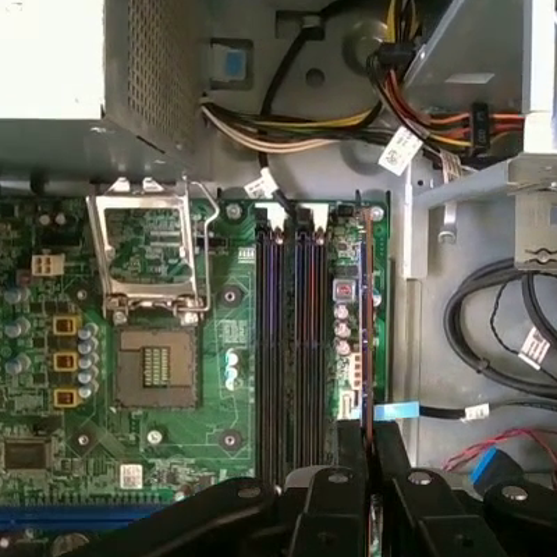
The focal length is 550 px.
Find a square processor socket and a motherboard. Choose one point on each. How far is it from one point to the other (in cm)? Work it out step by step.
Square processor socket: pixel (156, 376), depth ≈ 28.2 cm
Motherboard: pixel (67, 411), depth ≈ 28.2 cm
Gap in the image plane ≈ 5.0 cm
Depth gap = 28.2 - 28.2 = 0.0 cm
Total distance = sqrt(gap in the image plane^2 + depth gap^2) = sqrt(5.0^2 + 0.0^2) = 5.0 cm
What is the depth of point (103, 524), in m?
0.281
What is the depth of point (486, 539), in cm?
8.8
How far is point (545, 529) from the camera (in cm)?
9.6
